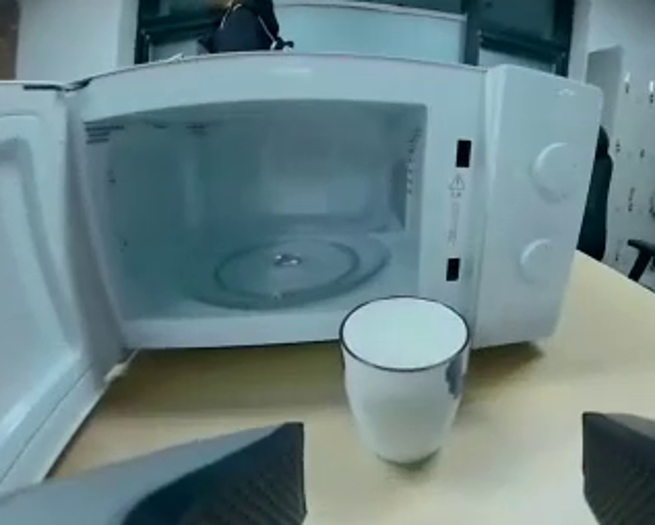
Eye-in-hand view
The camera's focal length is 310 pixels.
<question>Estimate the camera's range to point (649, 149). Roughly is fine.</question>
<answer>154 cm, roughly.</answer>
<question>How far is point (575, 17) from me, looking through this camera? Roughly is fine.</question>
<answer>Roughly 179 cm.</answer>
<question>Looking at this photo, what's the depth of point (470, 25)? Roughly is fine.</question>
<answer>Its depth is about 202 cm.</answer>
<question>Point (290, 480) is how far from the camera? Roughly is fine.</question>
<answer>I'd say 8 cm.</answer>
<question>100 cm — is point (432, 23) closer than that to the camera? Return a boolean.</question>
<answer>false</answer>
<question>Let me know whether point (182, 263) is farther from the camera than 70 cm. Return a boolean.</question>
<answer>false</answer>
